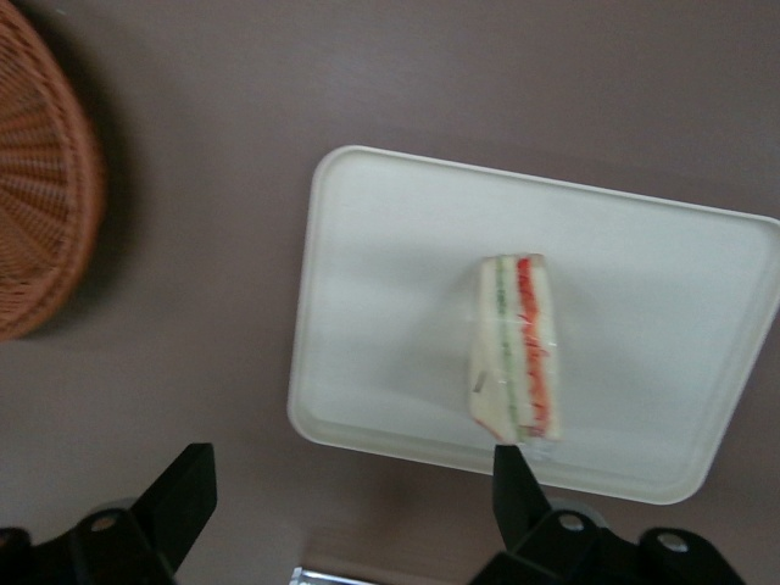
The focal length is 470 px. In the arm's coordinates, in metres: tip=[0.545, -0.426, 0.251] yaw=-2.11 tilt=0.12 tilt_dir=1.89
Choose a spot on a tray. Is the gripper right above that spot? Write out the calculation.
Tray: at (390, 269)
Where the gripper would land: (400, 286)
Offset right in the picture ≈ -0.008 m
Offset up in the picture ≈ 0.014 m
Picture right, in the arm's axes = (cos(yaw), sin(yaw)) = (cos(-2.11), sin(-2.11)) = (-0.513, -0.858)
Picture up, in the arm's axes = (-sin(yaw), cos(yaw)) = (0.858, -0.513)
Move = offset right · picture right + offset up · picture up = -0.008 · (-0.513, -0.858) + 0.014 · (0.858, -0.513) = (0.016, 0.000) m
New position = tip + move = (0.545, -0.426) + (0.016, 0.000) = (0.561, -0.426) m
Length of the move = √(0.016² + 0.000²) = 0.016 m
Lined up (within 0.02 m)? 0.016 < 0.02, so yes
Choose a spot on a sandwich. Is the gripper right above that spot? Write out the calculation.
Sandwich: at (517, 347)
Where the gripper would land: (400, 286)
Offset right in the picture ≈ 0.091 m
Offset up in the picture ≈ -0.037 m
Picture right, in the arm's axes = (cos(yaw), sin(yaw)) = (cos(-2.11), sin(-2.11)) = (-0.513, -0.858)
Picture up, in the arm's axes = (-sin(yaw), cos(yaw)) = (0.858, -0.513)
Move = offset right · picture right + offset up · picture up = 0.091 · (-0.513, -0.858) + (-0.037) · (0.858, -0.513) = (-0.078, -0.059) m
New position = tip + move = (0.545, -0.426) + (-0.078, -0.059) = (0.467, -0.485) m
Length of the move = √((-0.078)² + (-0.059)²) = 0.098 m
Lined up (within 0.02 m)? 0.098 ≥ 0.02, so no
